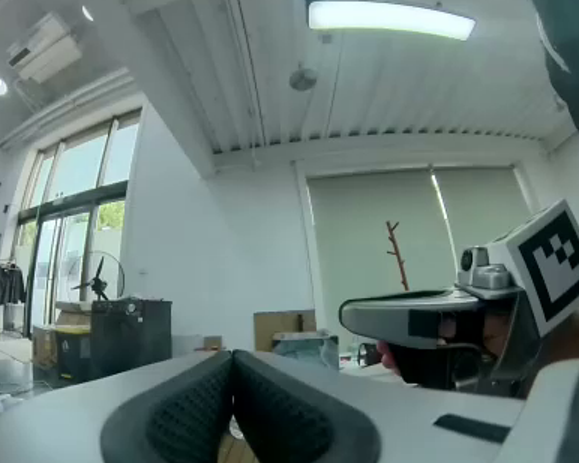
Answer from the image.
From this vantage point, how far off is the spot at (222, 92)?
Roughly 202 centimeters from the viewpoint.

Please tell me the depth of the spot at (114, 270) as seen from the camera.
I'd say 255 centimeters.

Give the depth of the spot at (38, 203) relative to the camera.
329 centimeters or so.

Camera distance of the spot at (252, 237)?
I'd say 268 centimeters.

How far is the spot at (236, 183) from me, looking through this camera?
288 centimeters from the camera.

